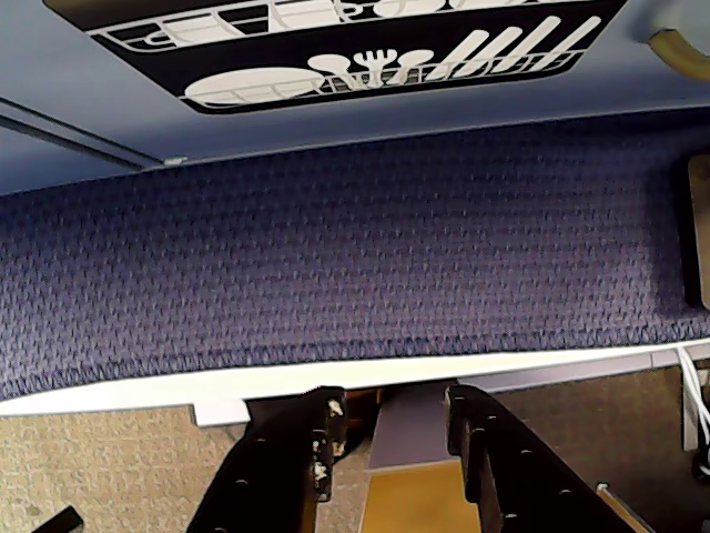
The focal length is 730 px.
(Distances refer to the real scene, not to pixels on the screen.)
Estimate the distance that separates the spot at pixel [662, 144] and the spot at pixel [421, 140].
My estimate is 8.9 centimeters.
Check whether the distance from the camera to the spot at pixel [611, 54] exceeds 35 centimeters. Yes or no?
no
camera to the spot at pixel [58, 380] longer than camera to the spot at pixel [93, 81]? Yes or no?
yes
